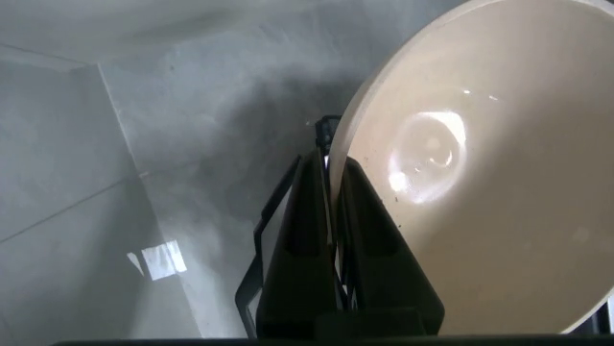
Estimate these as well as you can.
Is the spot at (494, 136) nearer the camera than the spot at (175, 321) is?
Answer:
yes
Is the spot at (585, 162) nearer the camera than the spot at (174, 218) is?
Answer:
yes
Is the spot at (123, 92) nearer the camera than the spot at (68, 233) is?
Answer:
no
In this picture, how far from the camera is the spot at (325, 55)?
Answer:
64.1 centimeters
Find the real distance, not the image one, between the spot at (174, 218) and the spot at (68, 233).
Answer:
25.4 centimeters
